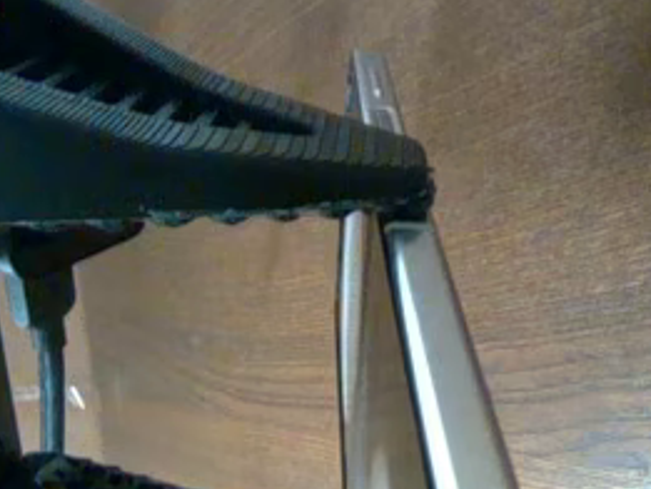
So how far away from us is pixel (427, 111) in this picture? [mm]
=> 279 mm
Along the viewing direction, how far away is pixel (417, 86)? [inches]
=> 11.2 in
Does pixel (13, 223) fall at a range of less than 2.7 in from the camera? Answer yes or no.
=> no
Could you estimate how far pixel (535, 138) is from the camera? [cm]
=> 23.2 cm
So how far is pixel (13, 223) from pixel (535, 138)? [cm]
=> 17.0 cm
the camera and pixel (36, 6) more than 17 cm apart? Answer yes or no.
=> no
